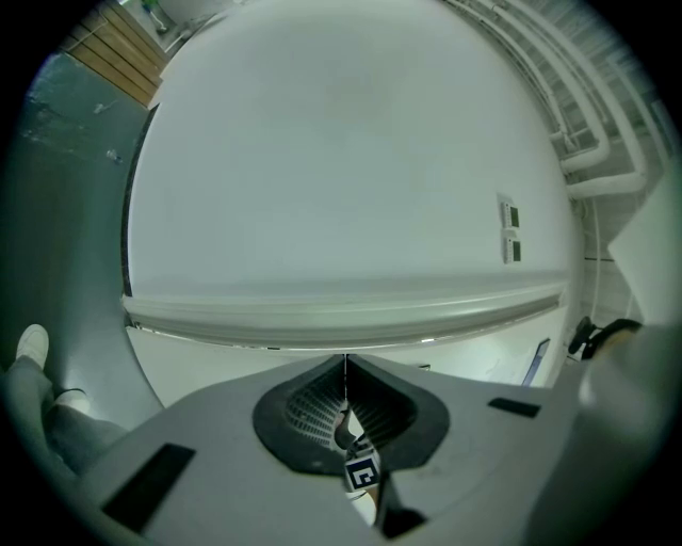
Checking: how far is point 327,218 from my camera right now?
(A) 6 cm
(B) 11 cm
(C) 20 cm
(D) 35 cm
D
Checking: how far is point 399,172 from my camera right now?
(A) 18 cm
(B) 35 cm
(C) 4 cm
(D) 9 cm
B
Estimate depth: point 277,335.
(A) 20 cm
(B) 11 cm
(C) 62 cm
(D) 35 cm
D
